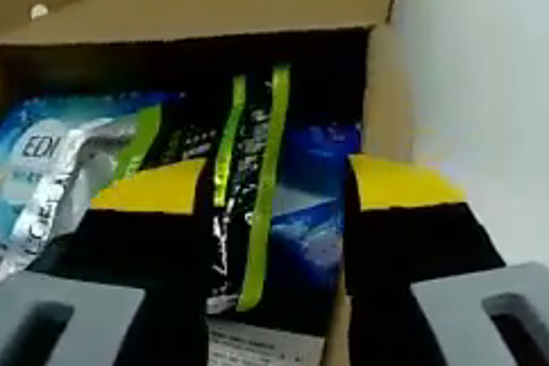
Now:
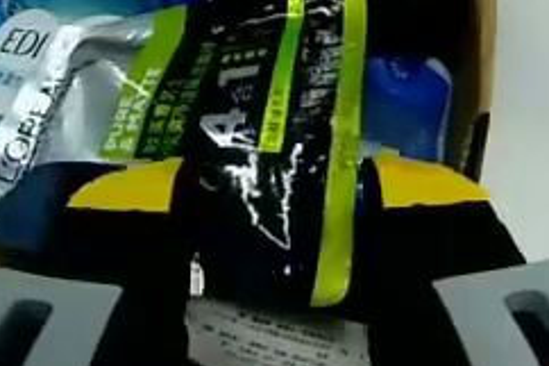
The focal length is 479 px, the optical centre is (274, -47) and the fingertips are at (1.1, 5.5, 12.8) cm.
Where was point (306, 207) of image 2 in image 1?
[238, 243]
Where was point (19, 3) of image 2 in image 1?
[33, 115]
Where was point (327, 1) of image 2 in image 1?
[263, 86]
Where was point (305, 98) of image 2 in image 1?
[241, 164]
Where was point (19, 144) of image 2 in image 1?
[39, 225]
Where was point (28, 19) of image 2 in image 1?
[42, 127]
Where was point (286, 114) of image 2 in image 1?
[228, 177]
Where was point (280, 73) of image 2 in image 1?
[224, 147]
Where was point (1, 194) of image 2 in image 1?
[27, 263]
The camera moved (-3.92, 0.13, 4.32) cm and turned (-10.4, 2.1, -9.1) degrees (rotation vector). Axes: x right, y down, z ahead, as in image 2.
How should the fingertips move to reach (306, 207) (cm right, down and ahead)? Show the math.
Same point in image 1: (238, 243)
Lens distortion: too large to triangulate
Estimated depth ≈ 11.3 cm
Right of the camera ≈ 0.9 cm
Down from the camera ≈ 6.7 cm
Offset = (right, down, depth) - fingertips = (0.9, 6.7, 11.3) - (1.1, 5.5, 12.8) = (-0.2, 1.2, -1.5) cm
Between the fingers? maybe
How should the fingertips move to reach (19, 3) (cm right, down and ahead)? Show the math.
Same point in image 1: (33, 115)
Lens distortion: too large to triangulate
Estimated depth ≈ 25.5 cm
Right of the camera ≈ -15.2 cm
Down from the camera ≈ 3.0 cm
Offset = (right, down, depth) - fingertips = (-15.2, 3.0, 25.5) - (1.1, 5.5, 12.8) = (-16.3, -2.5, 12.7) cm
Between the fingers? no
